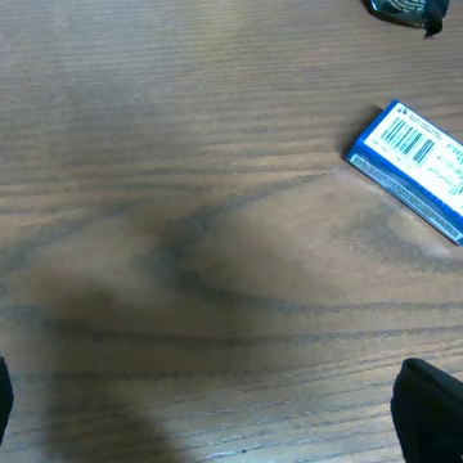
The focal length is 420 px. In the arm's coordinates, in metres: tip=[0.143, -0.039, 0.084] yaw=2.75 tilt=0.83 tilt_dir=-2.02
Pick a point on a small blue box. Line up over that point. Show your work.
Small blue box: pixel (434, 174)
Going straight down, the gripper lands at: (183, 387)
Gap right in the image ≈ 0.121 m
Gap up in the image ≈ 0.098 m
Image right, in the arm's axes = (cos(yaw), sin(yaw)) = (cos(2.75), sin(2.75)) = (-0.924, 0.382)
Image up, in the arm's axes = (-sin(yaw), cos(yaw)) = (-0.382, -0.924)
Move = gap right * image right + gap up * image up = 0.121 * (-0.924, 0.382) + 0.098 * (-0.382, -0.924) = (-0.149, -0.044) m
New position = tip + move = (0.143, -0.039) + (-0.149, -0.044) = (-0.006, -0.083) m
Distance to move = sqrt((-0.149)^2 + (-0.044)^2) = 0.155 m
Lined up before moving (within 0.02 m)? 0.155 >= 0.02, so no
